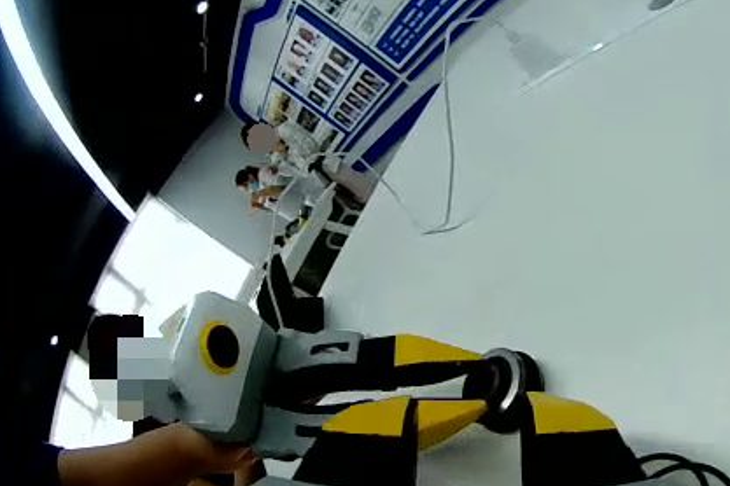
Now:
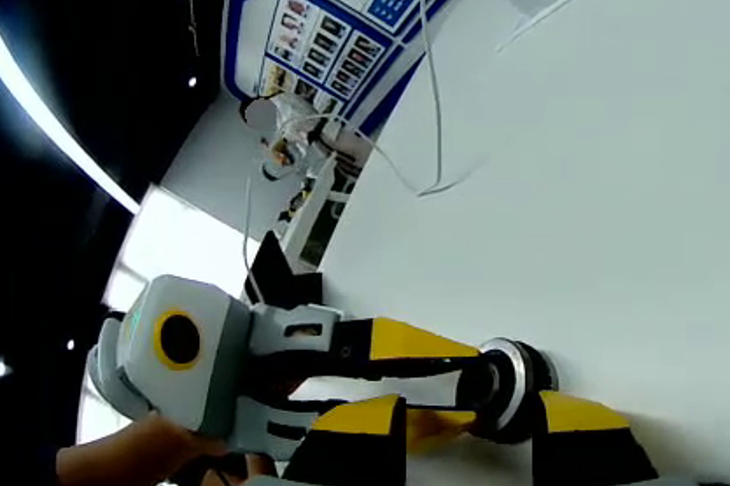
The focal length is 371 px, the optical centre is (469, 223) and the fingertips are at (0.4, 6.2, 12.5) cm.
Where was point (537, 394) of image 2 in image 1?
[527, 395]
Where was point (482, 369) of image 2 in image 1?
[485, 371]
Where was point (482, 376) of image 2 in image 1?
[485, 377]
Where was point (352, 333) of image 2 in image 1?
[376, 347]
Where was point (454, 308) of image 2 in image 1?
[460, 327]
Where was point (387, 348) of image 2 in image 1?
[409, 356]
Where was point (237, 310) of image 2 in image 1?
[266, 330]
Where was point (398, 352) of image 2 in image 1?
[418, 358]
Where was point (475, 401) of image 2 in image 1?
[478, 394]
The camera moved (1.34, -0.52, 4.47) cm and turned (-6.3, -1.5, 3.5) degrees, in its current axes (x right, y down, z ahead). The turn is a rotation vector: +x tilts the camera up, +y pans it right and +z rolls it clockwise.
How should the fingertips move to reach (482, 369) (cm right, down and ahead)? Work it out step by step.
Same point in image 1: (485, 371)
Lens distortion: small
With the camera's turn undone = (485, 371) rotated by (6.3, 1.5, -3.5) degrees = (501, 324)
Shift in y = 324 - 369 = -45 px
Pixels from centre = 324 - 223 = 101 px
Depth = (focal length × move down - pixels from centre × move ahead) / shift = (371 × (-0.52) - 101 × 4.47) / (-45) = (-192.92 - 451.47) / (-45) = -644.39 / (-45) = 14.3 cm
Right of the camera ≈ 0.5 cm
Down from the camera ≈ 6.0 cm
From the fingertips = (right, down, depth) - fingertips = (0.5, 6.0, 14.3) - (0.4, 6.2, 12.5) = (0.1, -0.2, 1.8) cm
Between the fingers? no
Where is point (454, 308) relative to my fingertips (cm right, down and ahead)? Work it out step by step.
Same point in image 1: (460, 327)
Lens distortion: too large to triangulate
Depth ≈ 21.7 cm
Right of the camera = (x - centre x) × depth / focal length = (454 - 469) × 21.7 / 371 = -0.9 cm
Down from the camera = (y - centre y) × depth / focal length = (308 - 223) × 21.7 / 371 = 5.0 cm
From the fingertips = (right, down, depth) - fingertips = (-0.9, 5.0, 21.7) - (0.4, 6.2, 12.5) = (-1.3, -1.2, 9.2) cm
Between the fingers? no
